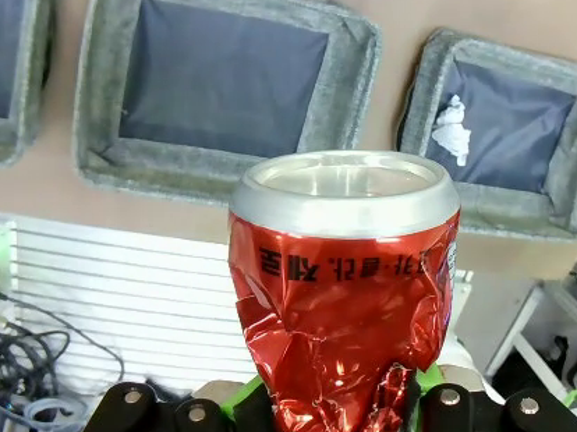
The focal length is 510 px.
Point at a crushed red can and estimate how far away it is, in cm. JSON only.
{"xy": [343, 236], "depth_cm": 10.2}
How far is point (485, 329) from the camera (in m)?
2.033
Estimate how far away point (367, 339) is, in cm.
11.0
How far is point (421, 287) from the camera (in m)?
0.110
